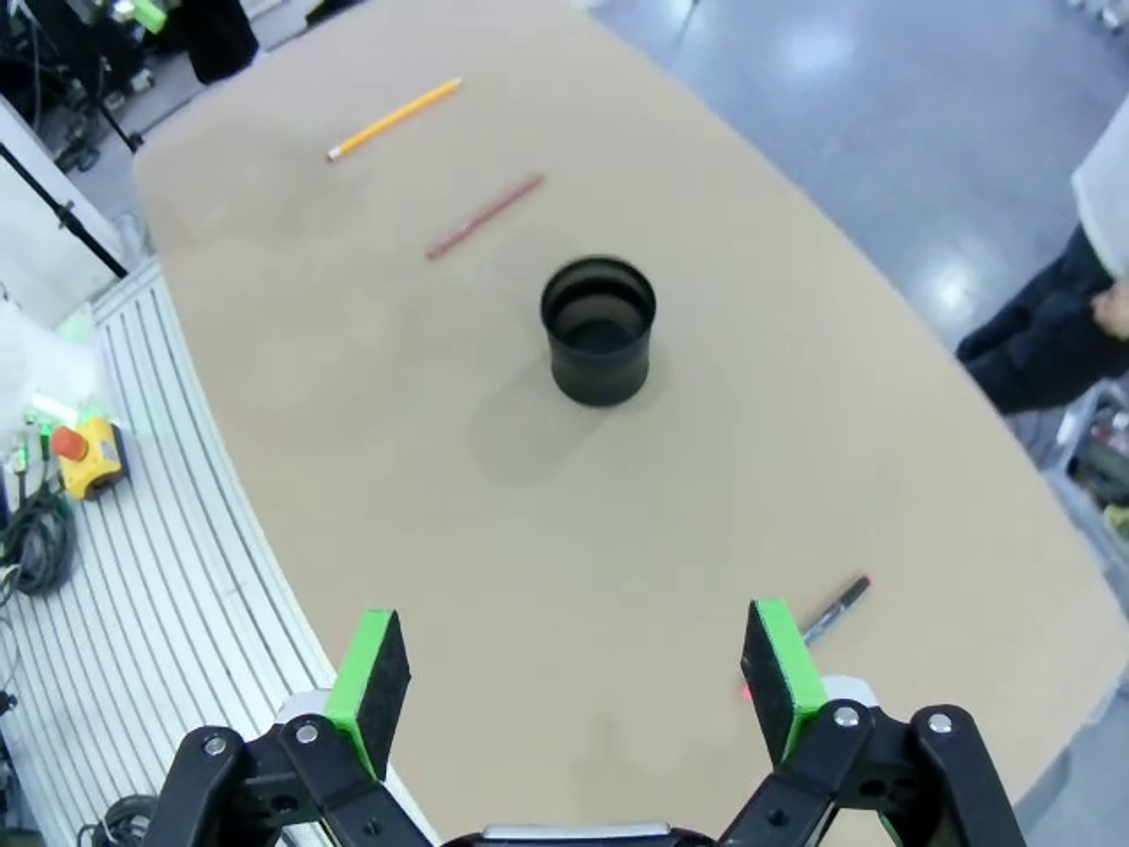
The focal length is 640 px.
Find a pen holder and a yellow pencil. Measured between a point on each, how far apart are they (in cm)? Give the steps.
Pen holder: at (597, 300), depth ≈ 49.0 cm
Yellow pencil: at (448, 87), depth ≈ 65.5 cm
Gap across the image ≈ 34.0 cm
Depth gap = 65.5 − 49.0 = 16.5 cm
Total distance = √(gap across the image² + depth gap²) = √(34.0² + 16.5²) = 37.8 cm
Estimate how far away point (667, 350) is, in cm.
54.1
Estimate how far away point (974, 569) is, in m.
0.462
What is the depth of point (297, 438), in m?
0.539
